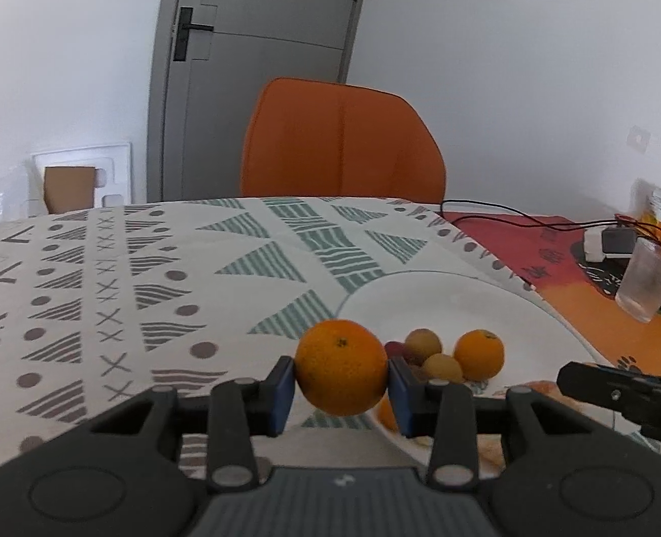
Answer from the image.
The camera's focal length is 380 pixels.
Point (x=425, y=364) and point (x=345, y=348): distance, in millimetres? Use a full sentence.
The real-world distance between point (x=425, y=364) and point (x=345, y=348) is approximately 117 millimetres.
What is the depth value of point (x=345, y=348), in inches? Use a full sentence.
Point (x=345, y=348) lies at roughly 5.1 inches from the camera.
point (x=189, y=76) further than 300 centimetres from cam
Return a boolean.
False
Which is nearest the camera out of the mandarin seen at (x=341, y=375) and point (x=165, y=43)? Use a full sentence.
In the depth comparison of the mandarin seen at (x=341, y=375) and point (x=165, y=43), the closer one is the mandarin seen at (x=341, y=375).
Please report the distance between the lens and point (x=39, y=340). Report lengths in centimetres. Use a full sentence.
The range from the camera to point (x=39, y=340) is 20.2 centimetres.
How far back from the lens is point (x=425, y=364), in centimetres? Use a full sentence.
The z-distance from the camera to point (x=425, y=364) is 22.7 centimetres.
